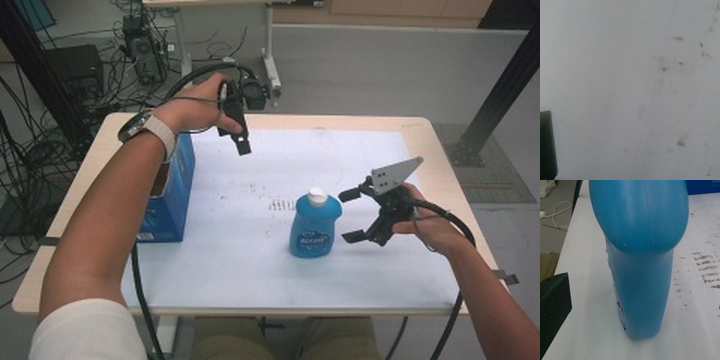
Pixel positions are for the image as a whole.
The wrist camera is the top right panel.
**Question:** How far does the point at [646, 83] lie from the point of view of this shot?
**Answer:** The z-distance from the camera to the point at [646, 83] is 28.9 cm.

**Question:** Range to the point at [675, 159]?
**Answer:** The point at [675, 159] lies at roughly 28.9 cm from the camera.

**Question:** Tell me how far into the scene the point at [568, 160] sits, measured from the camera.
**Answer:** As far as I can tell, the point at [568, 160] is 31.8 cm from the camera.

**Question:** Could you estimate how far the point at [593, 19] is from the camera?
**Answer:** The estimated depth of the point at [593, 19] from the camera is 29.4 cm.

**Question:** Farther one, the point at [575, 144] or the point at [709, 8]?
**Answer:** Checking the point at [575, 144] against the point at [709, 8], the farther from the camera turns out to be the point at [575, 144].

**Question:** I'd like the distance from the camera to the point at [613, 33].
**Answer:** The camera is separated from the point at [613, 33] by 29.1 cm.

